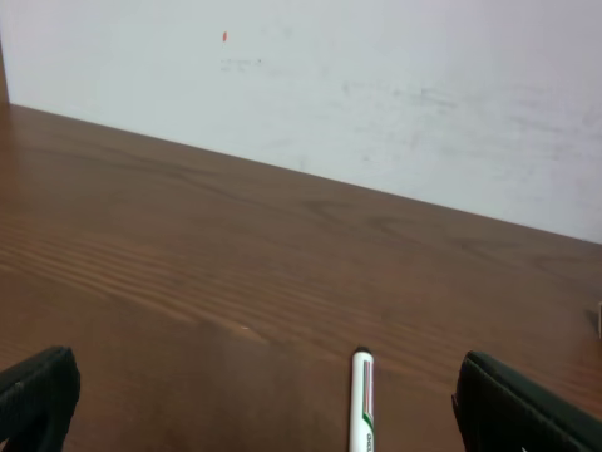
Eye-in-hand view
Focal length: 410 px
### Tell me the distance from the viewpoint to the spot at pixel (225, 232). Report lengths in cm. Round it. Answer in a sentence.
The distance from the camera to the spot at pixel (225, 232) is 44 cm.

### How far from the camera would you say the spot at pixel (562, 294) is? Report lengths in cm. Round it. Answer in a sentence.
From the viewpoint of this photo, the spot at pixel (562, 294) is 48 cm away.

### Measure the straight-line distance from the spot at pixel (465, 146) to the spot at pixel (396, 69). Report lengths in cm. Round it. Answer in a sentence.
distance from the spot at pixel (465, 146) to the spot at pixel (396, 69) is roughly 14 cm

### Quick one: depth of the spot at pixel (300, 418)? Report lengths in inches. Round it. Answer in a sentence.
Along the camera's viewing axis, the spot at pixel (300, 418) is 11 in out.

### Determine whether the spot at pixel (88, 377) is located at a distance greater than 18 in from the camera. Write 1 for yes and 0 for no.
0

